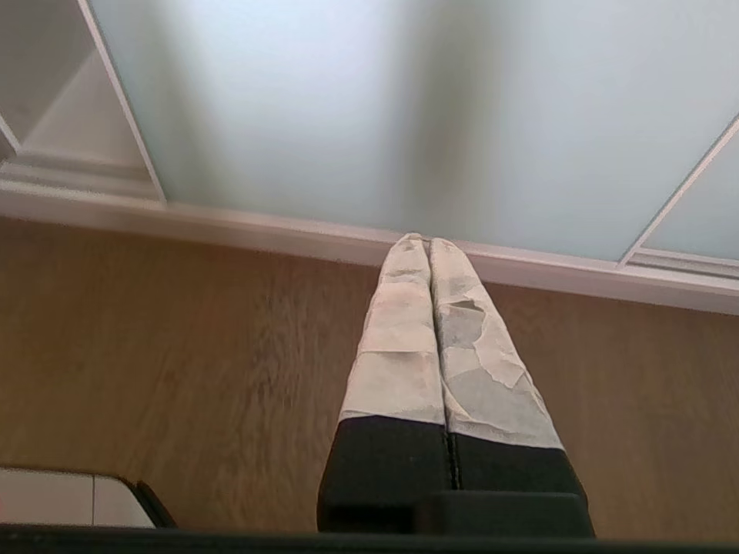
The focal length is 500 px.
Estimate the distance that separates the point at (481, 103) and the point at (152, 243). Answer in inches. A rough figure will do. About 24 in.
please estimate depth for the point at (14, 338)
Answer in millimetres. About 780 mm.
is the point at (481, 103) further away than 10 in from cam Yes.
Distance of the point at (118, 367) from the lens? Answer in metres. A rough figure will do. About 0.77 m.
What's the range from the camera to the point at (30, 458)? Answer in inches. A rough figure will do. About 27 in.
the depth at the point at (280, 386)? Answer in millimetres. About 769 mm.
